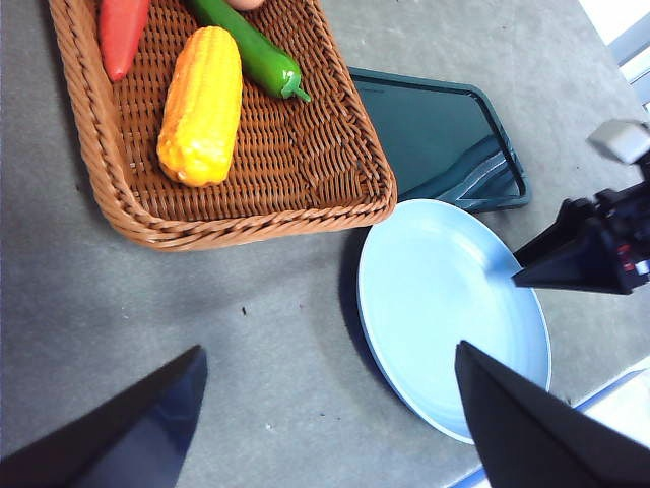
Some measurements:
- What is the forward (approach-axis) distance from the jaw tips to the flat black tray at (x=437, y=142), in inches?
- 15.5 inches
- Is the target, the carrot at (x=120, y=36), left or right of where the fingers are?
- left
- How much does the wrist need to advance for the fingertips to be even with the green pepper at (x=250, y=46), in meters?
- 0.279 meters
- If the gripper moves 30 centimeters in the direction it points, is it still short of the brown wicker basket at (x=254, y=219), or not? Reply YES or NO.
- NO
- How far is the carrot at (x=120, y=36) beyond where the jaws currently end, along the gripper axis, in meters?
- 0.221 meters
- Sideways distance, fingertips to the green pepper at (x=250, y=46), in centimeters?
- left: 6.4 centimeters
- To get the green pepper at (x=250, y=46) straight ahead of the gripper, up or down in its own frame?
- up
